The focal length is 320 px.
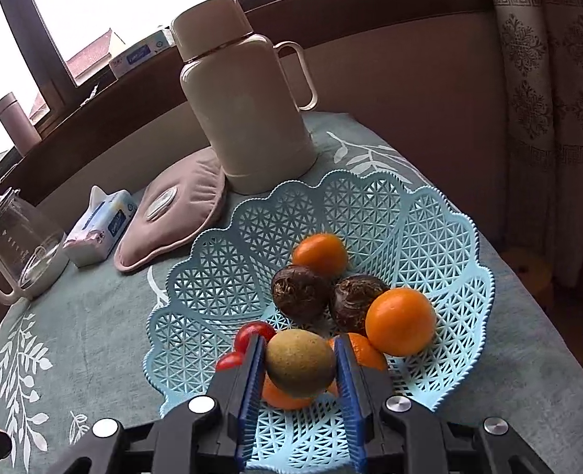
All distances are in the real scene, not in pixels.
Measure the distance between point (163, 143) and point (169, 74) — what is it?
0.476 ft

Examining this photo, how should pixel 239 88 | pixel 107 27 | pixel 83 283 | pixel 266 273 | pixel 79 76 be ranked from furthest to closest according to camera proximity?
pixel 79 76
pixel 107 27
pixel 83 283
pixel 239 88
pixel 266 273

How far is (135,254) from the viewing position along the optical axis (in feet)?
1.21

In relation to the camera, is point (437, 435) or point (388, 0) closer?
point (437, 435)

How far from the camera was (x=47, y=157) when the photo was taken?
555 millimetres

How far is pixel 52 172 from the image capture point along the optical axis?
57.6 cm

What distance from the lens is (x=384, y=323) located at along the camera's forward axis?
0.15 m

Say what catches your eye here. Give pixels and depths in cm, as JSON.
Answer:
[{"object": "basket", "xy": [217, 282], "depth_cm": 25.3}]

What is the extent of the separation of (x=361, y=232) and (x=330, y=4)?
0.52 metres

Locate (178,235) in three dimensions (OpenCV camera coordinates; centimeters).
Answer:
(-12.8, -0.3, 34.9)

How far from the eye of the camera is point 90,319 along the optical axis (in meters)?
0.33

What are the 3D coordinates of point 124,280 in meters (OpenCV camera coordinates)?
(-0.210, 0.050, 0.362)

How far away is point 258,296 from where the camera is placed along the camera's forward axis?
256mm

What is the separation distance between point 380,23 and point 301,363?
67.6 centimetres

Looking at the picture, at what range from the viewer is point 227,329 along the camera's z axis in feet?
0.77

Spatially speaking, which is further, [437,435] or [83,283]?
[83,283]

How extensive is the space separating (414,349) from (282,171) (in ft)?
0.93

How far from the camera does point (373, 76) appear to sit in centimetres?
60.5
